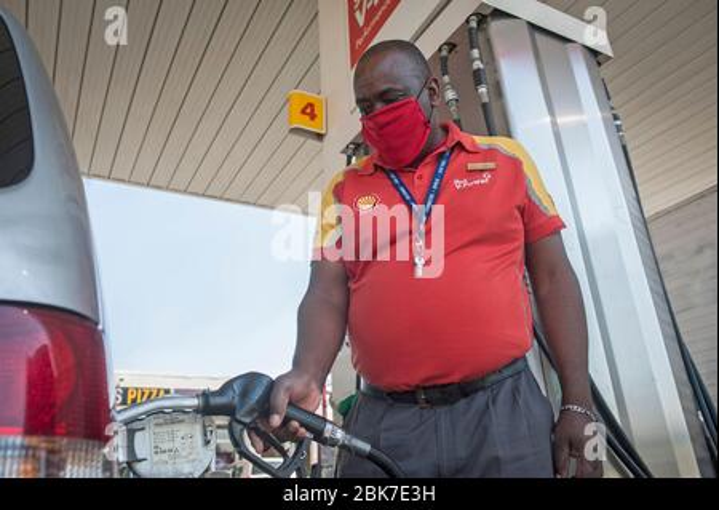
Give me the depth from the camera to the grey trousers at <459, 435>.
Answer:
approx. 197.1 cm
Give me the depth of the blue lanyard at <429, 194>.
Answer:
approx. 213.9 cm
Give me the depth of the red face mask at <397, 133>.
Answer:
approx. 222.6 cm
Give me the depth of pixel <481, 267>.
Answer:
approx. 203.6 cm
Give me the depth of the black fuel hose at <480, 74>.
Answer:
approx. 250.4 cm
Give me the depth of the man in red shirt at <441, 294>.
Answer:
approx. 202.5 cm
